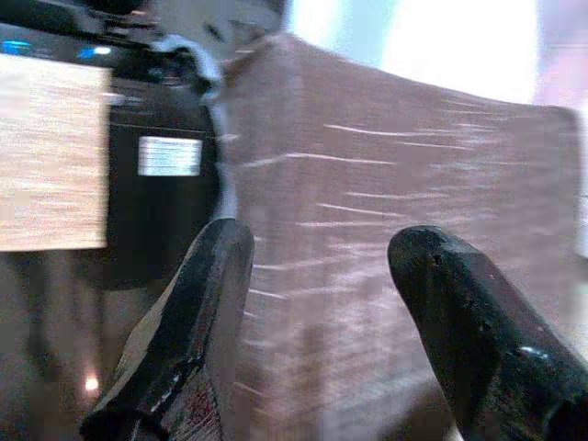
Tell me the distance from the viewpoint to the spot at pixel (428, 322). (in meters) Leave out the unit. 0.08
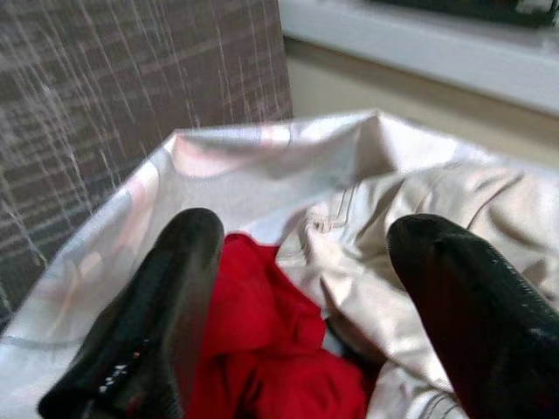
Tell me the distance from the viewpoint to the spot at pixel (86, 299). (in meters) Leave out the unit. 0.16
